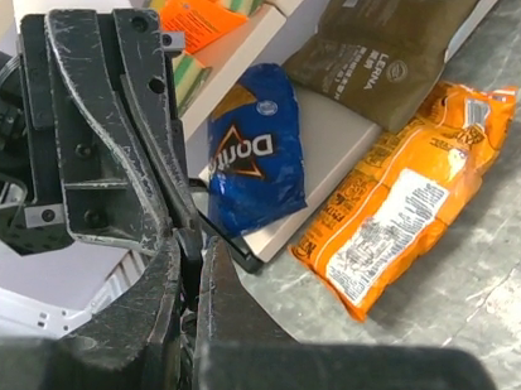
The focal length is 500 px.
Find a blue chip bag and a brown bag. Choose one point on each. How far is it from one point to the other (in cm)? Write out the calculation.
Blue chip bag: at (254, 135), depth: about 68.7 cm
Brown bag: at (375, 53), depth: about 62.5 cm
Gap across the image: about 17.8 cm
Depth gap = 68.7 - 62.5 = 6.2 cm
Straight-line distance = sqrt(gap across the image^2 + depth gap^2) = sqrt(17.8^2 + 6.2^2) = 18.8 cm
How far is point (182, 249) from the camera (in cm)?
13.3
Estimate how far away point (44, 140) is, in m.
0.229
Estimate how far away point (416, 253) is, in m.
0.482
